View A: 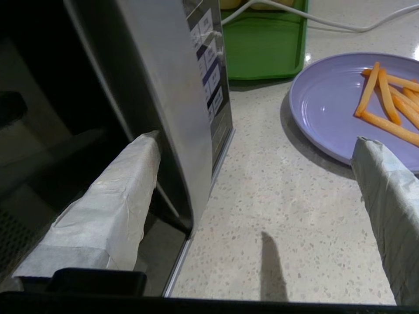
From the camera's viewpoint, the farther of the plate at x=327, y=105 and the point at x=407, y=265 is the plate at x=327, y=105.
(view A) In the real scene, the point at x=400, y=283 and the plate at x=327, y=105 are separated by 27.4 cm, point to point.
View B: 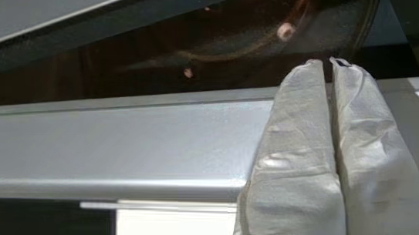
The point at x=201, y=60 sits 42.8 cm from the camera.
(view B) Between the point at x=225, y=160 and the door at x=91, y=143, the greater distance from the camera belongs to the door at x=91, y=143.
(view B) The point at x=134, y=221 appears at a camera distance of 49.4 cm.
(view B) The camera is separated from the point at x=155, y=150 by 14.9 cm.
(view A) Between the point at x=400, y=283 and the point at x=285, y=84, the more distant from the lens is the point at x=285, y=84.
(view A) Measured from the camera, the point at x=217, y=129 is 23.6 cm away.
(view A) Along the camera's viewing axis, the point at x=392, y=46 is 40.3 cm out.
